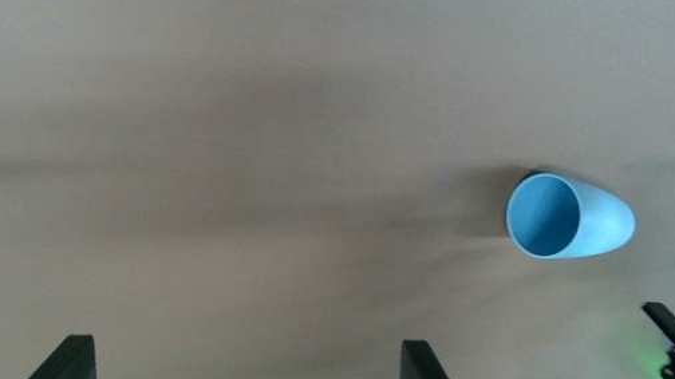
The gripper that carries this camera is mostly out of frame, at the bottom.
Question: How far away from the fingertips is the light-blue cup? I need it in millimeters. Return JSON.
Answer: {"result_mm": 436}

